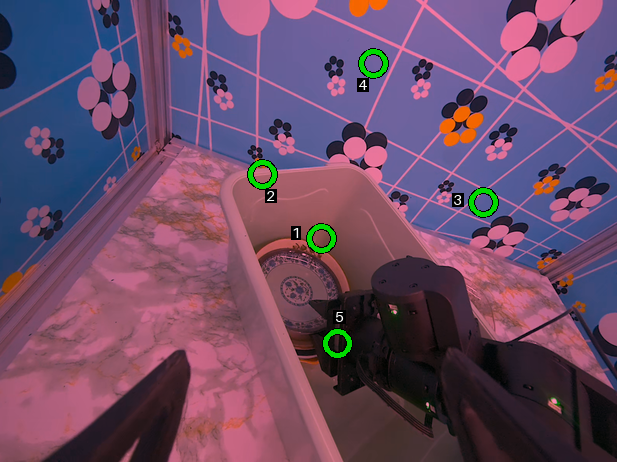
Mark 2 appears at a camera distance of 35.5 centimeters.
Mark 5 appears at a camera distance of 29.0 centimeters.
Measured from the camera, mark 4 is 48.7 centimeters away.
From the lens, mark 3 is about 69.8 centimeters away.
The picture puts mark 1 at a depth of 52.5 centimeters.
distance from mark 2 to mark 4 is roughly 32.7 centimeters
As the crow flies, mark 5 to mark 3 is 63.2 centimeters.
